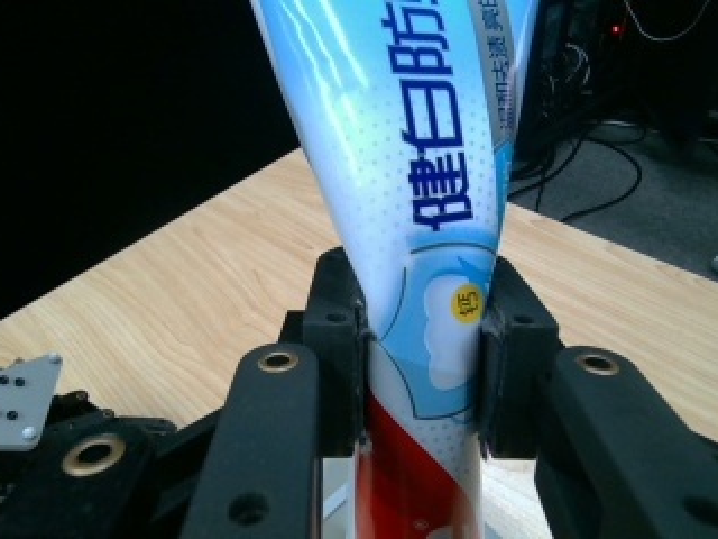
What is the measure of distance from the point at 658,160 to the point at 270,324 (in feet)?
5.251

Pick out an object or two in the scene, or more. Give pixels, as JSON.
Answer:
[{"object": "tube", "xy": [411, 192]}]

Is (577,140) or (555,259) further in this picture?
(577,140)

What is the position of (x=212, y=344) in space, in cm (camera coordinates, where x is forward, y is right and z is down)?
(41.9, -12.5, 6.4)

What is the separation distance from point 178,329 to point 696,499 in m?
0.437

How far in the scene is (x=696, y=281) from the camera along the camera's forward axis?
395 mm

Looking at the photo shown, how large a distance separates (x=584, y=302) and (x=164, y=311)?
371 mm

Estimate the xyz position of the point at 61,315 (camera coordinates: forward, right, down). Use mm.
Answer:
(471, -285, 44)

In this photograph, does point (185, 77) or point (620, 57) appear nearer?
point (185, 77)

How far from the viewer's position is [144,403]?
1.266 ft

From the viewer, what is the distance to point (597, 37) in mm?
1616

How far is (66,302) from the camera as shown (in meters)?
0.484

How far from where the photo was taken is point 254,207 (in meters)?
0.558

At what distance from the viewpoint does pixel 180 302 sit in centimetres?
46.2

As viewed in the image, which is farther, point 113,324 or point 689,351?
point 113,324

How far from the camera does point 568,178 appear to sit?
1.565 meters

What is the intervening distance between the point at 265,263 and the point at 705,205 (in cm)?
142.6

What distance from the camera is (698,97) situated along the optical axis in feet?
4.085
